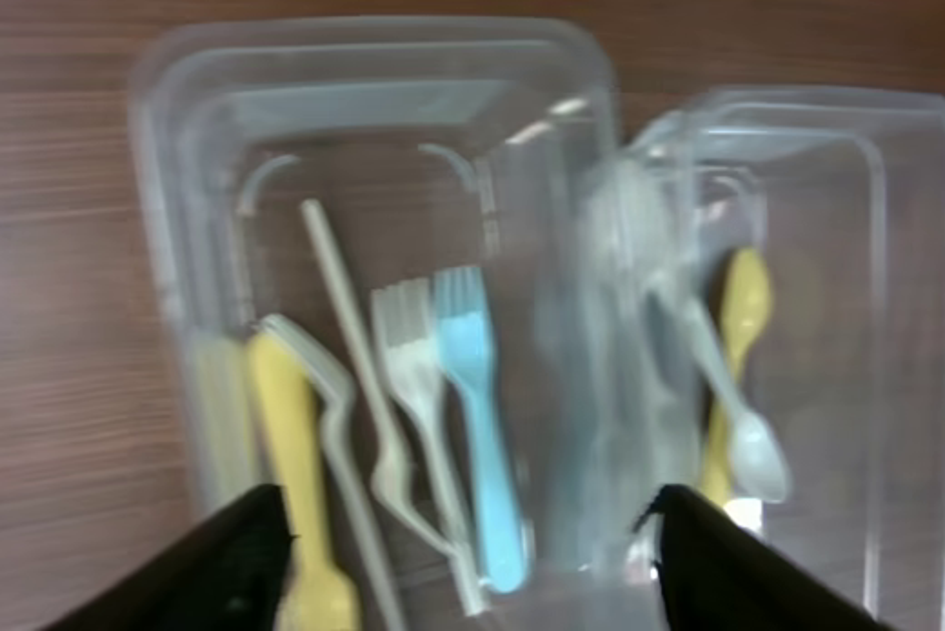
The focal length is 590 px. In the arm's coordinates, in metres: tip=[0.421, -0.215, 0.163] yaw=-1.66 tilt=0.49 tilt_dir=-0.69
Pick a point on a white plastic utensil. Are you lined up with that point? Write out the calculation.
White plastic utensil: pixel (400, 320)
Spot straight below the gripper: (361, 358)
Gap right in the picture ~ 0.017 m
Gap up in the picture ~ 0.017 m
Picture right, in the arm's axes = (cos(yaw), sin(yaw)) = (cos(-1.66), sin(-1.66)) = (-0.089, -0.996)
Picture up, in the arm's axes = (-sin(yaw), cos(yaw)) = (0.996, -0.089)
Move = gap right * picture right + gap up * picture up = 0.017 * (-0.089, -0.996) + 0.017 * (0.996, -0.089) = (0.015, -0.018) m
Target = tip + move = (0.421, -0.215) + (0.015, -0.018) = (0.436, -0.233) m
Length of the move = sqrt(0.015**2 + (-0.018)**2) = 0.023 m
Lined up (within 0.02 m)? 0.023 >= 0.02, so no
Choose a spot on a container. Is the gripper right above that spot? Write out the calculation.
Container: pixel (426, 120)
Spot straight below the gripper: (361, 358)
Gap right in the picture ~ 0.028 m
Gap up in the picture ~ 0.106 m
Picture right, in the arm's axes = (cos(yaw), sin(yaw)) = (cos(-1.66), sin(-1.66)) = (-0.089, -0.996)
Picture up, in the arm's axes = (-sin(yaw), cos(yaw)) = (0.996, -0.089)
Move = gap right * picture right + gap up * picture up = 0.028 * (-0.089, -0.996) + 0.106 * (0.996, -0.089) = (0.103, -0.037) m
Target = tip + move = (0.421, -0.215) + (0.103, -0.037) = (0.524, -0.252) m
Length of the move = sqrt(0.103**2 + (-0.037)**2) = 0.109 m
Lined up (within 0.02 m)? 0.109 >= 0.02, so no
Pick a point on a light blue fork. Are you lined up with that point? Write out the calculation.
Light blue fork: pixel (462, 302)
Spot straight below the gripper: (361, 358)
Gap right in the picture ~ 0.045 m
Gap up in the picture ~ 0.025 m
Picture right, in the arm's axes = (cos(yaw), sin(yaw)) = (cos(-1.66), sin(-1.66)) = (-0.089, -0.996)
Picture up, in the arm's axes = (-sin(yaw), cos(yaw)) = (0.996, -0.089)
Move = gap right * picture right + gap up * picture up = 0.045 * (-0.089, -0.996) + 0.025 * (0.996, -0.089) = (0.021, -0.047) m
Target = tip + move = (0.421, -0.215) + (0.021, -0.047) = (0.442, -0.262) m
Length of the move = sqrt(0.021**2 + (-0.047)**2) = 0.051 m
Lined up (within 0.02 m)? 0.051 >= 0.02, so no
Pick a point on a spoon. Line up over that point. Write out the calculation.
Spoon: pixel (756, 459)
Spot straight below the gripper: (361, 358)
Gap right in the picture ~ 0.203 m
Gap up in the picture ~ -0.058 m
Picture right, in the arm's axes = (cos(yaw), sin(yaw)) = (cos(-1.66), sin(-1.66)) = (-0.089, -0.996)
Picture up, in the arm's axes = (-sin(yaw), cos(yaw)) = (0.996, -0.089)
Move = gap right * picture right + gap up * picture up = 0.203 * (-0.089, -0.996) + (-0.058) * (0.996, -0.089) = (-0.076, -0.197) m
Target = tip + move = (0.421, -0.215) + (-0.076, -0.197) = (0.345, -0.412) m
Length of the move = sqrt((-0.076)**2 + (-0.197)**2) = 0.211 m
Lined up already (within 0.02 m)? 0.211 >= 0.02, so no
